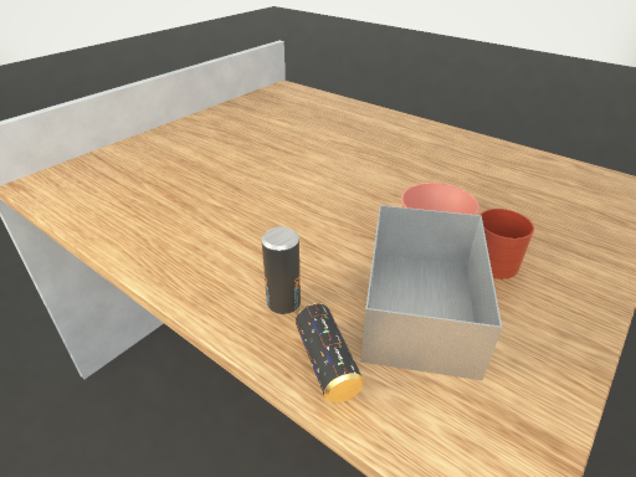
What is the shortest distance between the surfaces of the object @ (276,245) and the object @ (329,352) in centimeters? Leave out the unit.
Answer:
3.4
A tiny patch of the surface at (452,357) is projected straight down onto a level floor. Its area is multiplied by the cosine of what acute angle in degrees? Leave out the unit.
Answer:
90
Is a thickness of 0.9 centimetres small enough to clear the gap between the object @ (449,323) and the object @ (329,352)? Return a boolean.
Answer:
true
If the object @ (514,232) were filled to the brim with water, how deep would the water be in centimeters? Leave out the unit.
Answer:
8.1
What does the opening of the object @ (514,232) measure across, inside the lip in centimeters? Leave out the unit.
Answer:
8.3
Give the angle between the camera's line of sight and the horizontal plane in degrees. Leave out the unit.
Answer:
37
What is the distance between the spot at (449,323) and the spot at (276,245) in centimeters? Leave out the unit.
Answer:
24.6
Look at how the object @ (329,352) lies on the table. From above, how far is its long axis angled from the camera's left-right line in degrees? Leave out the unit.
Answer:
71
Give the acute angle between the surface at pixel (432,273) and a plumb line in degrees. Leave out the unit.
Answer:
90
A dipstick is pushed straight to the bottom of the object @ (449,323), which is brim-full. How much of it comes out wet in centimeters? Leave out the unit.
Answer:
10.2
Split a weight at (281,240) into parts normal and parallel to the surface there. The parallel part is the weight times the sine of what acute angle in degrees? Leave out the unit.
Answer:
2
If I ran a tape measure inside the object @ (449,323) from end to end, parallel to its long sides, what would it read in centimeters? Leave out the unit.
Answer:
23.9
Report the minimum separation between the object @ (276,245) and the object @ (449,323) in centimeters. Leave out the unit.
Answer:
10.4
